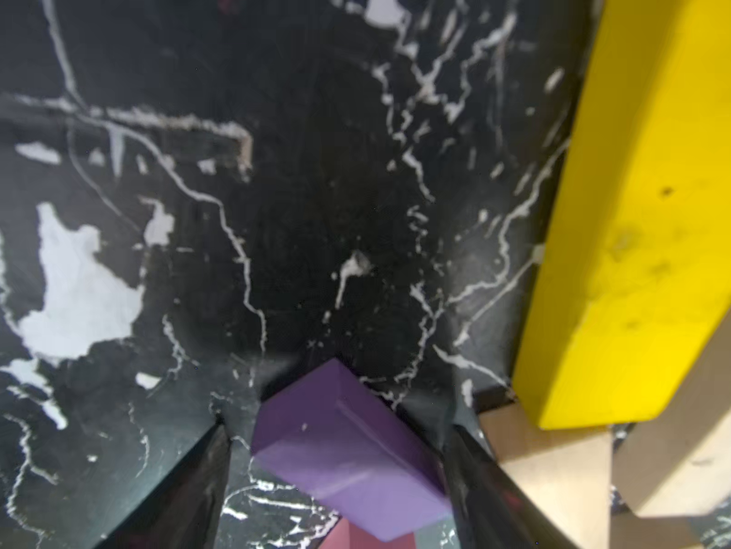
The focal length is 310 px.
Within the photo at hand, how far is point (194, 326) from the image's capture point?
7.2cm

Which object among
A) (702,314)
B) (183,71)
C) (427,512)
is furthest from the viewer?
(427,512)

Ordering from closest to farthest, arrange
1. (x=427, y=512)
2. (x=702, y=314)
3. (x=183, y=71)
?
(x=183, y=71)
(x=702, y=314)
(x=427, y=512)

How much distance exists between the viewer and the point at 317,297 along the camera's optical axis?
7.2 cm

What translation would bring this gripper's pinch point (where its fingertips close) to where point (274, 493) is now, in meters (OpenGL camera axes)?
(-0.026, -0.027, -0.016)

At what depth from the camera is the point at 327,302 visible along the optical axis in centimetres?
7.3

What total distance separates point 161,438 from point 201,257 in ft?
0.212

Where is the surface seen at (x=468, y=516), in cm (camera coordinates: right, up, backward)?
(2.5, -5.7, -8.0)

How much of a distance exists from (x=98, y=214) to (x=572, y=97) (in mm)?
92

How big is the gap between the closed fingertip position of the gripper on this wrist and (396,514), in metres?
0.027

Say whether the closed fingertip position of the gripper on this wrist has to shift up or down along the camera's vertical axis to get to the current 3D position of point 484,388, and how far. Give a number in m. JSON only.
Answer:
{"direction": "up", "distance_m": 0.018}

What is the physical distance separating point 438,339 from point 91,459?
11.6 centimetres

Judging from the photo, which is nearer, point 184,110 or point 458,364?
point 184,110

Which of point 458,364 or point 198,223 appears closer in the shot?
point 198,223

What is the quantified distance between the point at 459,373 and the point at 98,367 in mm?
97

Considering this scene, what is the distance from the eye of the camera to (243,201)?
0.193ft

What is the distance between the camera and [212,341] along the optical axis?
7.5 cm

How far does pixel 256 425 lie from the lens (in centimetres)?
8.3

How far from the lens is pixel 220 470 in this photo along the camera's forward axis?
3.34 inches

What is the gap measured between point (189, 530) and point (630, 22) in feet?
0.412

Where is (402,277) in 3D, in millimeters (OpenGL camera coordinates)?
(8, -1, -72)

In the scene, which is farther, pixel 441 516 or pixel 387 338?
pixel 441 516

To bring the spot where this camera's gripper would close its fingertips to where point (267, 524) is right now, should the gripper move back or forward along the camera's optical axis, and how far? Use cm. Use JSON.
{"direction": "forward", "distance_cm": 2.7}

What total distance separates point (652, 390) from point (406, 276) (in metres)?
0.063

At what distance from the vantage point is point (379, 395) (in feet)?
0.297

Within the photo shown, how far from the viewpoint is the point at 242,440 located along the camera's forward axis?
0.311ft

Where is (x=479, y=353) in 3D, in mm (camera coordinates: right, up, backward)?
(30, -20, -86)
